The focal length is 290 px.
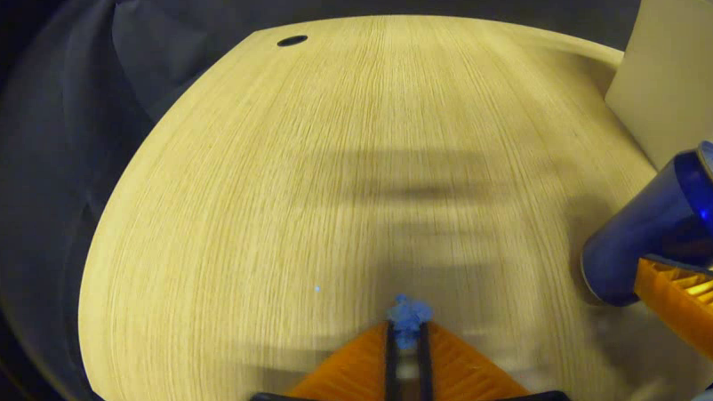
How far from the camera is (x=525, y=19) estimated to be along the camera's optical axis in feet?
1.324

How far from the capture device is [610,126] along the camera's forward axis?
0.223m

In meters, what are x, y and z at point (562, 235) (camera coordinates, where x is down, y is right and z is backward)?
(0.028, 0.142, -0.160)

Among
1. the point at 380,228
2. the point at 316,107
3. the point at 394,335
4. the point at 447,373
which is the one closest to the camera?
the point at 447,373

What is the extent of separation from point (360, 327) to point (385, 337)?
3.0 centimetres

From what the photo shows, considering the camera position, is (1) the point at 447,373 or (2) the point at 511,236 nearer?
(1) the point at 447,373

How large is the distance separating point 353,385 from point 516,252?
0.136 metres

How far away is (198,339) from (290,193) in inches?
5.51

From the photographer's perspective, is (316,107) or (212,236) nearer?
(212,236)

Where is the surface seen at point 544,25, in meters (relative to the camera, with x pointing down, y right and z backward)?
(-0.445, 0.383, -0.404)

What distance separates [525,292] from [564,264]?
0.038 meters

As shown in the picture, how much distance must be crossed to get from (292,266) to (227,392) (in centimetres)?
11.0

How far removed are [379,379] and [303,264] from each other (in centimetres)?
10.2

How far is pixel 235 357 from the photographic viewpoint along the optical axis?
0.463 feet

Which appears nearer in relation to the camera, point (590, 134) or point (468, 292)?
point (468, 292)

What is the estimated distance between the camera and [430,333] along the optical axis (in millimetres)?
119

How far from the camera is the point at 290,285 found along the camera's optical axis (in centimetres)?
16.7

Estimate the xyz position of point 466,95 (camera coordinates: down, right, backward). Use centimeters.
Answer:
(-12.9, 11.3, -26.8)

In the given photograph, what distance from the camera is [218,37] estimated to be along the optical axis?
45.9cm

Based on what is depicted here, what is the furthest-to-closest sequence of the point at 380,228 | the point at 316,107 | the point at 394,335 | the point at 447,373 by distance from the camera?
the point at 316,107 → the point at 380,228 → the point at 394,335 → the point at 447,373

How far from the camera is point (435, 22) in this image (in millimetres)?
429

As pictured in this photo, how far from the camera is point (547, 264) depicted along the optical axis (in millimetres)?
150

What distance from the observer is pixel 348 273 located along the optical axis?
6.60 inches
